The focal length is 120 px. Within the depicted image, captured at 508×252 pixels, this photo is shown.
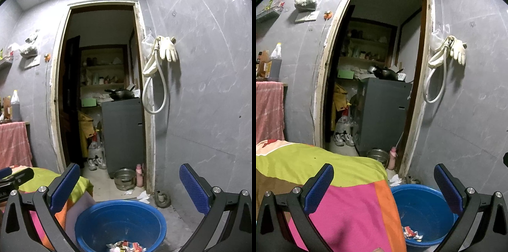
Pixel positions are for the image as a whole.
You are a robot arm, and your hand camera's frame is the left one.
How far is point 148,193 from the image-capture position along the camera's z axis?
932 mm

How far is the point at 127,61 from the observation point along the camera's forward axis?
76.41 inches

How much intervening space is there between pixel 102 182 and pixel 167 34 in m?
1.477

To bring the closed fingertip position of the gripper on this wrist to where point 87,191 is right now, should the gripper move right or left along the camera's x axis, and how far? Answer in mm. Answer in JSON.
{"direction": "left", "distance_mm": 151}

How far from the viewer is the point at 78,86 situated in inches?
68.52

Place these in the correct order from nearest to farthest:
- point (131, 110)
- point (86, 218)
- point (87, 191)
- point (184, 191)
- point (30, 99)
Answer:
point (86, 218) → point (87, 191) → point (184, 191) → point (30, 99) → point (131, 110)

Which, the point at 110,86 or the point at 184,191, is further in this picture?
the point at 110,86

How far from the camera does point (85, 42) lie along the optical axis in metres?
1.681

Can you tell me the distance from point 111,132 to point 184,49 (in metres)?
0.958

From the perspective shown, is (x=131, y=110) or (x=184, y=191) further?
(x=131, y=110)

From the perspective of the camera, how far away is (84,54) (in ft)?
6.232

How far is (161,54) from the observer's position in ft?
1.831

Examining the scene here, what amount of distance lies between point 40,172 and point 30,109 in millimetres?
582

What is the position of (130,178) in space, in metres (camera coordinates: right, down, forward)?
(0.045, 0.506, 1.074)

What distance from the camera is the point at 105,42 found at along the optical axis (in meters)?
1.804

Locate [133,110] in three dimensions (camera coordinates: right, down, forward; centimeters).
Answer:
(8.2, -15.8, 121.6)

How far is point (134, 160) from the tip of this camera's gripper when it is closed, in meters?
1.170

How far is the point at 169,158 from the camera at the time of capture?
81.8cm

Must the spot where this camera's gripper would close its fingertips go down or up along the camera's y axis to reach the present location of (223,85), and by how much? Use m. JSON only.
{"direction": "up", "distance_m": 0.196}

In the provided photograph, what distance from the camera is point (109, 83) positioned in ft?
6.586

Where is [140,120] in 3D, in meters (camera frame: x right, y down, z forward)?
(0.155, -0.056, 1.239)

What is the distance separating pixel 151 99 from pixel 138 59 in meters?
0.400

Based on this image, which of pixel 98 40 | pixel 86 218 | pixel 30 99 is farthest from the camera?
pixel 98 40

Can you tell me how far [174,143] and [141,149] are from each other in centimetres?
55.6

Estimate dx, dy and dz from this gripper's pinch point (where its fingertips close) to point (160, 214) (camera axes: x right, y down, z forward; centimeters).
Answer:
(10.2, 23.3, 15.2)

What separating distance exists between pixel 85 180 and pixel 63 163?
562 mm

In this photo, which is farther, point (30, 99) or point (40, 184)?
point (30, 99)
